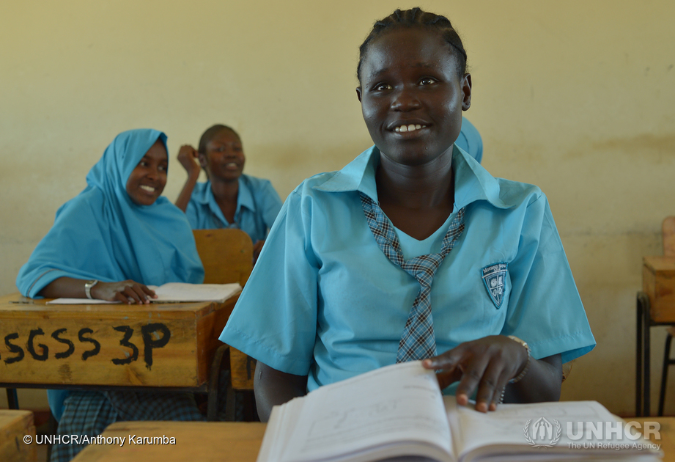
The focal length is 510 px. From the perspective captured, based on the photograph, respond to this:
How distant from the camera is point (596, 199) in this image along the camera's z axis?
9.00 ft

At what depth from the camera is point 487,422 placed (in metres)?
0.56

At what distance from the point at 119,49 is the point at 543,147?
248cm

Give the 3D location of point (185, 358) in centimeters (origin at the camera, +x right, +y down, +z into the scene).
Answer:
(-43, 36, 146)

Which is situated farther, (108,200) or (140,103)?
(140,103)

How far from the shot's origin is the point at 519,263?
3.12 feet

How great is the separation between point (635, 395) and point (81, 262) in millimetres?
2718

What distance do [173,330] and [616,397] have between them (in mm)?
2465

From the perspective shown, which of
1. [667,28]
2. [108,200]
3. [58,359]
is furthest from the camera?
[667,28]

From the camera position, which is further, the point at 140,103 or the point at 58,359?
the point at 140,103

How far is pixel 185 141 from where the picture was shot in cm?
308

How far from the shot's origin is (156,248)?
6.81 feet

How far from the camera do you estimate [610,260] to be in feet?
9.01

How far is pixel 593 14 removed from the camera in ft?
8.83

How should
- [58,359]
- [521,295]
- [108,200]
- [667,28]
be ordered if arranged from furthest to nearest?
[667,28]
[108,200]
[58,359]
[521,295]

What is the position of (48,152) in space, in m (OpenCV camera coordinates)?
(-1.72, -0.46, 3.06)

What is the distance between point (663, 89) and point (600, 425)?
2.72 metres

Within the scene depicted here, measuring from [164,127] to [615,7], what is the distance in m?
2.56

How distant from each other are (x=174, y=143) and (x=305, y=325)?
2.44m

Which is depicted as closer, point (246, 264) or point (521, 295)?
point (521, 295)

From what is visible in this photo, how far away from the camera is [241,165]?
3.02m

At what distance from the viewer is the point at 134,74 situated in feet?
9.93

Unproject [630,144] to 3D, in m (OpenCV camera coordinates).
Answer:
(1.54, -0.45, 2.70)
